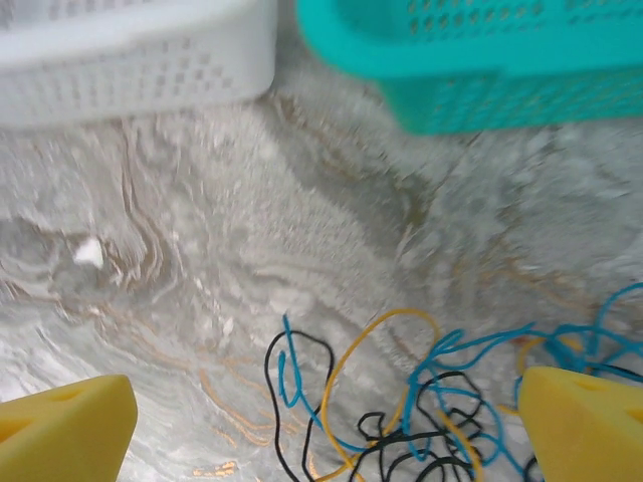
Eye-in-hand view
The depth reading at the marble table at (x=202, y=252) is 0.230 meters.
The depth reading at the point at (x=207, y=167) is 0.245 meters.
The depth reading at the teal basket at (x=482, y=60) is 0.115 meters.
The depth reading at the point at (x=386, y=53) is 0.121 meters.
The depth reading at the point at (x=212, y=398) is 0.206 meters.
